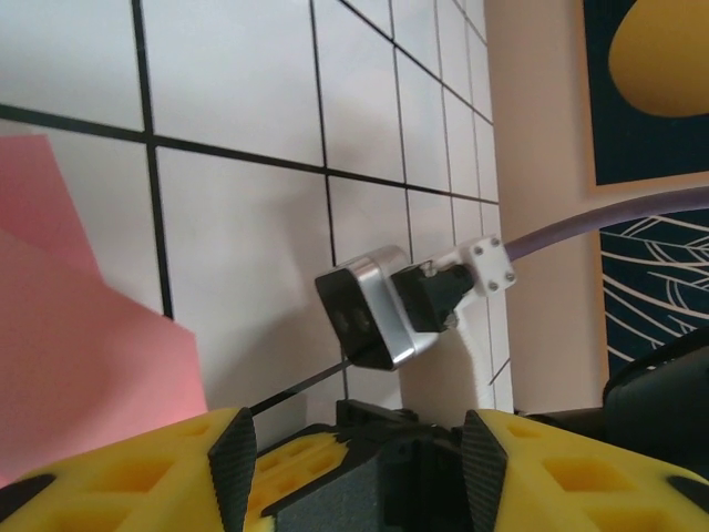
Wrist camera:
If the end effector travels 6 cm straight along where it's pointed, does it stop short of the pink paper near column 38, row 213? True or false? False
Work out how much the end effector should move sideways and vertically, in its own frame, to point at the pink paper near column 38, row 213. 8.2 cm left, then 3.6 cm up
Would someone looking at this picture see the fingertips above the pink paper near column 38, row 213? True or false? False
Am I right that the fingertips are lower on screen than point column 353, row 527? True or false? False
